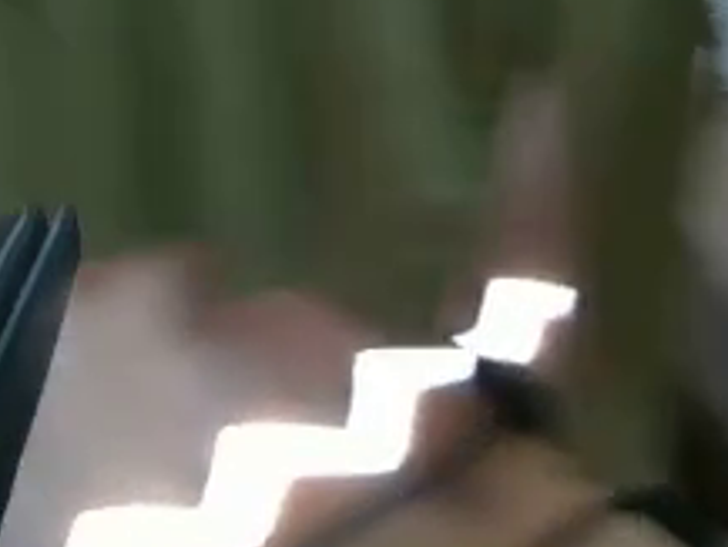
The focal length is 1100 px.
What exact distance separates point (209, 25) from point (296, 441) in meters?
0.640

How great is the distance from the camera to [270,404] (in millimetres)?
1116

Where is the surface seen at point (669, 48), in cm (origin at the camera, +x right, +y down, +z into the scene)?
(16.5, -12.2, 58.9)

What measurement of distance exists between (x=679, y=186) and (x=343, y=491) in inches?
24.56

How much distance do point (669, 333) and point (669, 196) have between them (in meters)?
0.119

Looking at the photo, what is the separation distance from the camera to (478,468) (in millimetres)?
1186

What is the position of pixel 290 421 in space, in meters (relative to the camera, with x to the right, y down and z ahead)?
(-0.076, 0.152, 1.149)

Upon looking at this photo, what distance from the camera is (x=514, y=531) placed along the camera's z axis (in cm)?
112.7

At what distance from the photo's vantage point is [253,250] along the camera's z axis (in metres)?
0.763

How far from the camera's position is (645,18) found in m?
0.574

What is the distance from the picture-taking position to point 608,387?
0.753m

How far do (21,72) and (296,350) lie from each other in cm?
46.7

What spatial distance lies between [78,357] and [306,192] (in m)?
0.308

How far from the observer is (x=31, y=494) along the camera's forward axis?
1000 millimetres

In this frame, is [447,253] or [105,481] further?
[105,481]

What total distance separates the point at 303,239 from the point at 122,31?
0.187 meters

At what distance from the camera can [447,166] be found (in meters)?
0.684

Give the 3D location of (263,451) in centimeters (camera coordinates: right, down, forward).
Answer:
(-10.6, 18.6, 116.7)

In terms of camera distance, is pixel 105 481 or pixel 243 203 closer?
pixel 243 203

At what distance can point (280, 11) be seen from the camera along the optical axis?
642 mm
